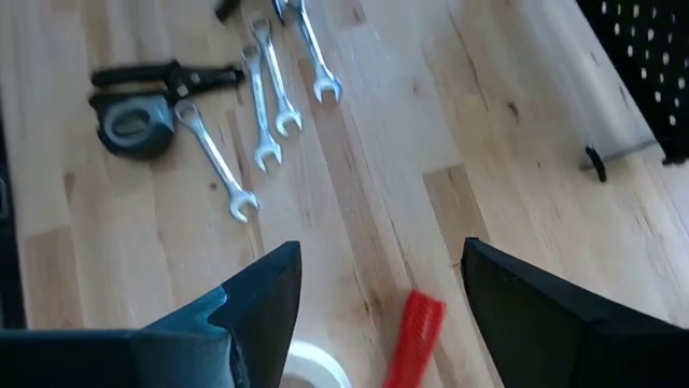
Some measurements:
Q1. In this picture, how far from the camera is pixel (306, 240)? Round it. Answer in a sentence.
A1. The depth of pixel (306, 240) is 13 inches.

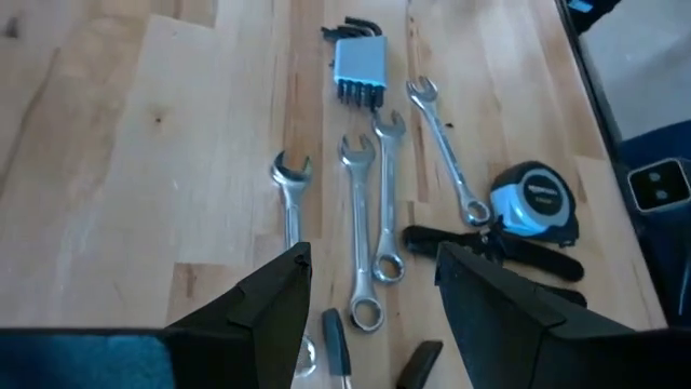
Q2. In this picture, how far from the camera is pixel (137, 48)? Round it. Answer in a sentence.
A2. The depth of pixel (137, 48) is 9 inches.

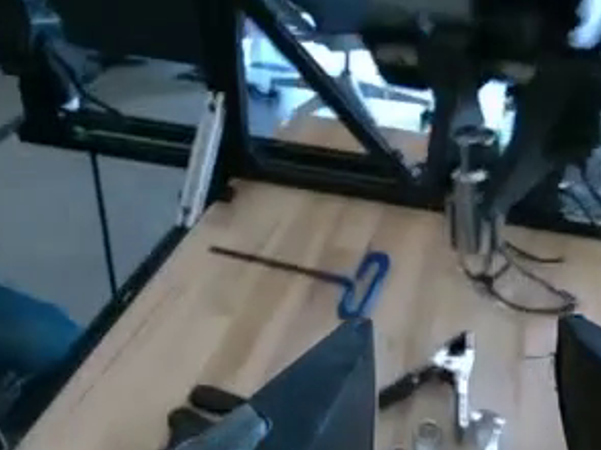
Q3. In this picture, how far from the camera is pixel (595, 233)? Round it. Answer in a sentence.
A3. The depth of pixel (595, 233) is 27 inches.

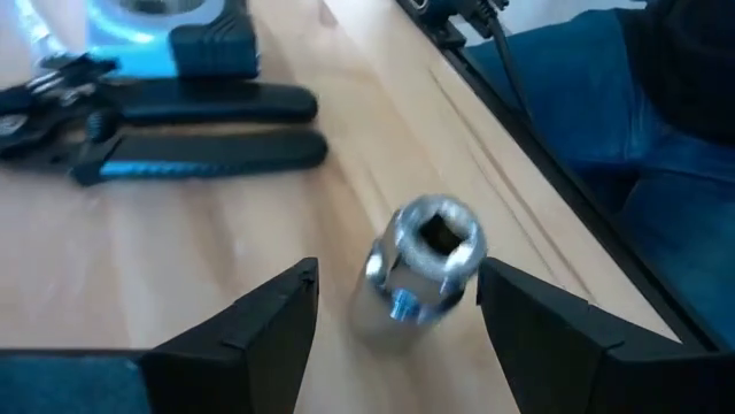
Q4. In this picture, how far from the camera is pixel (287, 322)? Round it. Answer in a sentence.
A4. The depth of pixel (287, 322) is 3 inches.

